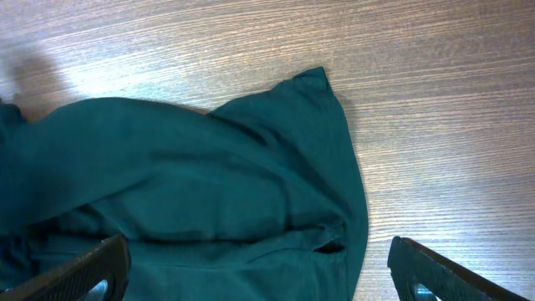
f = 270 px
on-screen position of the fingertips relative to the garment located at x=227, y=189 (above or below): below
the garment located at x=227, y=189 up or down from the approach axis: down
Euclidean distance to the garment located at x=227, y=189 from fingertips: 8 inches
